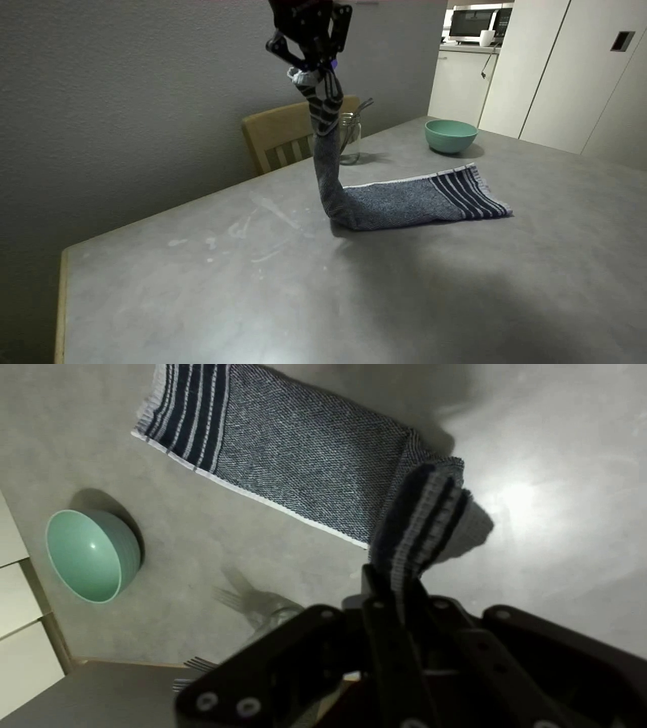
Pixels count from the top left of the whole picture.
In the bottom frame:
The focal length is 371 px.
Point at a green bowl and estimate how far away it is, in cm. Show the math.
Pixel: (91, 556)
Endpoints: (57, 511), (125, 588)
Span in pixels = sqrt((125 - 57)^2 + (588 - 511)^2) = 103 px
Actual span: about 15.9 cm
Distance = focal length * actual span / span in pixels = 371 * 15.9 / 103 = 57.3 cm
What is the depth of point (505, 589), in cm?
42.2
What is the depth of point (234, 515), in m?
0.522
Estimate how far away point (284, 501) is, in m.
0.477
